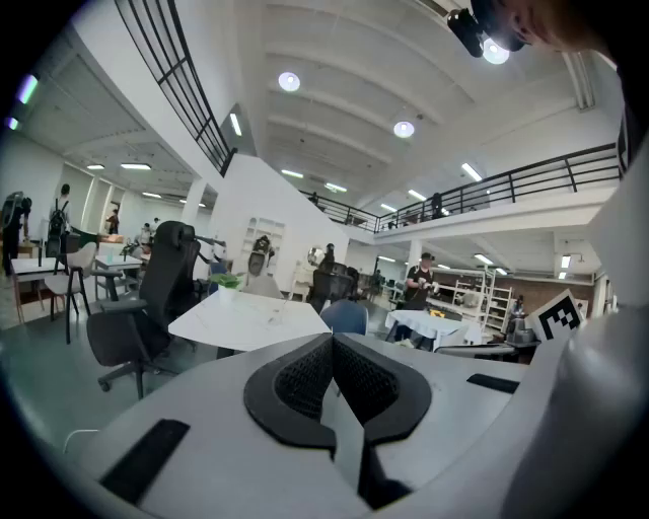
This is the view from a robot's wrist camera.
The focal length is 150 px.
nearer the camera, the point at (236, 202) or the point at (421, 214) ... The point at (236, 202)
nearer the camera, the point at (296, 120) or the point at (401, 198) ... The point at (296, 120)
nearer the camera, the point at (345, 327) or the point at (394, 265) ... The point at (345, 327)
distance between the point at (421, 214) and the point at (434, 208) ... 0.48 m
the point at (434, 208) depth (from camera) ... 3.84 m
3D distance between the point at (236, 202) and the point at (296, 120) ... 3.90 m
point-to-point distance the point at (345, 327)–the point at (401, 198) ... 7.70 m
